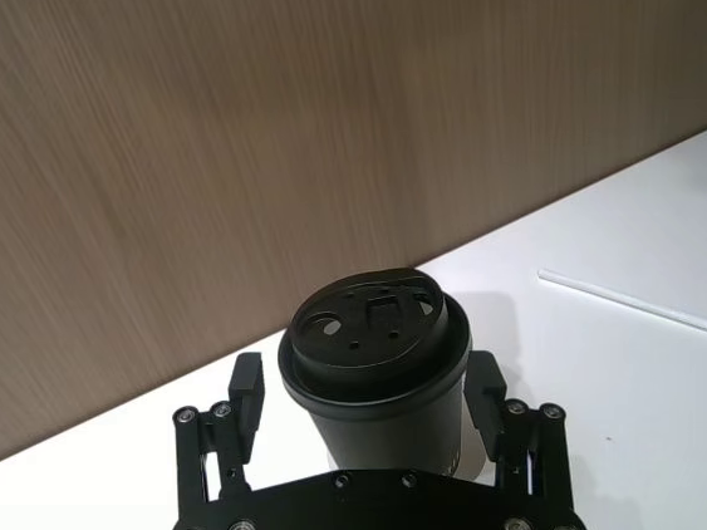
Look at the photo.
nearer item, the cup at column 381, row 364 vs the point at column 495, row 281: the cup at column 381, row 364
